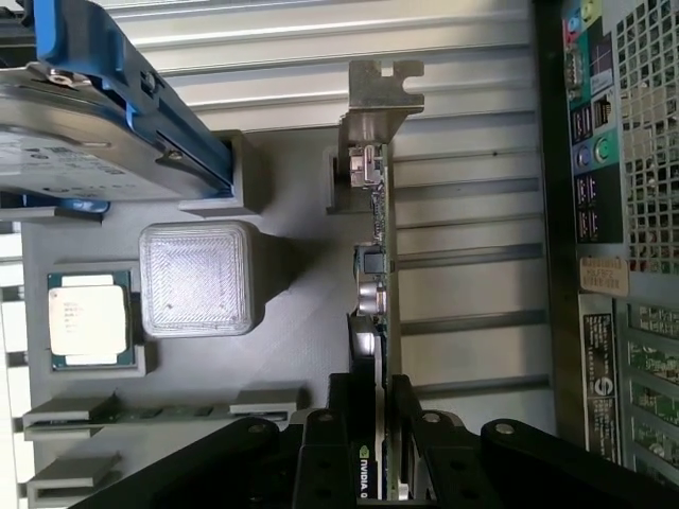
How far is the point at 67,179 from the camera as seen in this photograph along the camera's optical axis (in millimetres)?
174

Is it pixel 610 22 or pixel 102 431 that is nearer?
pixel 610 22

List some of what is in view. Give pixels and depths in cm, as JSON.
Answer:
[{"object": "gpu", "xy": [373, 266], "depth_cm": 15.9}, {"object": "processor chip", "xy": [90, 319], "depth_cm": 22.6}, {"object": "memory stick", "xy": [160, 411], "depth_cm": 23.9}, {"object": "hard drive", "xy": [97, 148], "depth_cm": 13.5}]

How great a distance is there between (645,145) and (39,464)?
0.355 m

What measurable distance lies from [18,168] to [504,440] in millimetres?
188

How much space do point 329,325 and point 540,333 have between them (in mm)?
125

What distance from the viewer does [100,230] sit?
0.783 feet

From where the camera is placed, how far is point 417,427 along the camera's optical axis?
0.113 m

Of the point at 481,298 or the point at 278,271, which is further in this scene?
the point at 481,298

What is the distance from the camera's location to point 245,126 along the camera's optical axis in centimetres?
24.5

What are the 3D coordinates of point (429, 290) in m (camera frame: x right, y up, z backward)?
(0.052, -0.018, -0.246)

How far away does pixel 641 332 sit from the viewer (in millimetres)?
210

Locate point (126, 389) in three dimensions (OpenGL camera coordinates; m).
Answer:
(-0.124, -0.076, -0.241)

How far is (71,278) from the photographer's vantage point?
0.227 m

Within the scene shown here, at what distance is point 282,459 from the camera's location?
105mm

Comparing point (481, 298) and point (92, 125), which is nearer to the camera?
point (92, 125)

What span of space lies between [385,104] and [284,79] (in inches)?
5.28

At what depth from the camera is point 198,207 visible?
0.676ft
